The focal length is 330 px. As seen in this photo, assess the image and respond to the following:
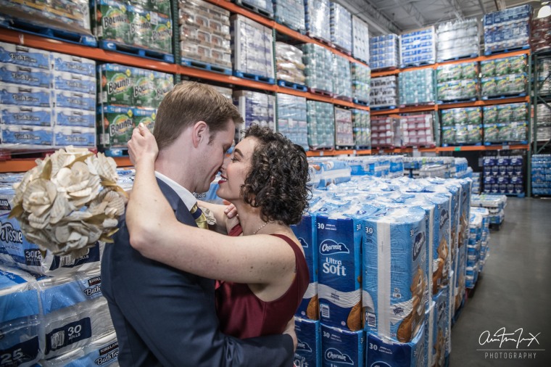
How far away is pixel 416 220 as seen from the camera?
1.91m

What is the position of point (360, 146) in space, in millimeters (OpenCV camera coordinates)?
(2601, -1140, 10078)

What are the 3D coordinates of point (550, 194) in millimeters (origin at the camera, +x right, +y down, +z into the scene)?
(10192, 416, 12227)

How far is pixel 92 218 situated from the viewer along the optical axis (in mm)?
916

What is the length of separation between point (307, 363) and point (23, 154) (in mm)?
3598

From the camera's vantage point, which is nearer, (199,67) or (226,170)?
(226,170)

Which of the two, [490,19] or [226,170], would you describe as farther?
[490,19]

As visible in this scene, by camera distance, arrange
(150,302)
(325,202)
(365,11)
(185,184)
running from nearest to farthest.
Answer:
1. (150,302)
2. (185,184)
3. (325,202)
4. (365,11)

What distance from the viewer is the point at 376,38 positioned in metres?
12.5

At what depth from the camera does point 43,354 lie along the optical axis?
62.6 inches

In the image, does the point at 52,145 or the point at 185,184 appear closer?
the point at 185,184

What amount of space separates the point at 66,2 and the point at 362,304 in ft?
13.5

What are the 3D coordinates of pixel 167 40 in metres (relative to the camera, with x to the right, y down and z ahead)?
(-1.53, -2.01, 4.66)

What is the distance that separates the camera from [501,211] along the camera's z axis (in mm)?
8430

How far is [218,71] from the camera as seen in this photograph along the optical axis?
215 inches

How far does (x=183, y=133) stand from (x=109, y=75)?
3303 mm

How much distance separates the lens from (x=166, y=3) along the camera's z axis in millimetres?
4594

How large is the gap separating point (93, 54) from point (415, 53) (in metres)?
11.7

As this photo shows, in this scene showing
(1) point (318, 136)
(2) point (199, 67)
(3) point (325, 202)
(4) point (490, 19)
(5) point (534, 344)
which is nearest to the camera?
(3) point (325, 202)

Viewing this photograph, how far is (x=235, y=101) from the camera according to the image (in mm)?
5977

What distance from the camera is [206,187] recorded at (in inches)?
58.2

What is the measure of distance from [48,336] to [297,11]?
24.0ft

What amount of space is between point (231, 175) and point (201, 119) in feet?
0.93
